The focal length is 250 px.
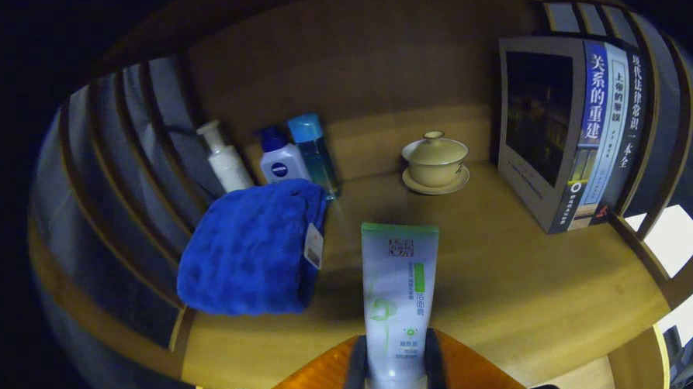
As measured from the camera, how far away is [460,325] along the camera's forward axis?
170 mm

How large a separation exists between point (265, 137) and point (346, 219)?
0.177m

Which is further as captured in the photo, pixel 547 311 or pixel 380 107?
pixel 380 107

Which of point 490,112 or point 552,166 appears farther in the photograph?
point 490,112

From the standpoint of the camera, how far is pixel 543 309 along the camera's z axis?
152 millimetres

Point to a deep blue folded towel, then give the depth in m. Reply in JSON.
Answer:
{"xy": [249, 246], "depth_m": 0.250}

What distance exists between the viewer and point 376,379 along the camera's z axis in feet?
0.310

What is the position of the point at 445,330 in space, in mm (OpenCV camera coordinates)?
(79, 130, 171)

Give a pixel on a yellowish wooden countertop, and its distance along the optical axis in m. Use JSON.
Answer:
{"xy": [513, 289], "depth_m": 0.183}

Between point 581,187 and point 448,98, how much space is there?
23.6cm

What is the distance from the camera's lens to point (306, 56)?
31.2 cm

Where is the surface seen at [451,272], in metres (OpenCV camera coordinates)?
(0.102, 0.087, 0.224)

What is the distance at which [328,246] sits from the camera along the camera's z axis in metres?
0.305

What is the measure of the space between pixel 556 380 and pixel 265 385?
10.20 inches

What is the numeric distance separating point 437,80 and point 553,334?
384 mm

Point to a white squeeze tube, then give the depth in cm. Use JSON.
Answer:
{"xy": [399, 312], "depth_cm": 10.6}

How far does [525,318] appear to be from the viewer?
0.153 meters

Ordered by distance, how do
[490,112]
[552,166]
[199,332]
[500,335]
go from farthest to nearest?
[490,112] > [199,332] > [552,166] > [500,335]

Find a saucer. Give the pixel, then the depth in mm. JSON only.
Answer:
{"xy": [435, 190], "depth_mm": 322}

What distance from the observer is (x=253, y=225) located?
0.275 metres

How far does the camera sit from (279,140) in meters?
0.343
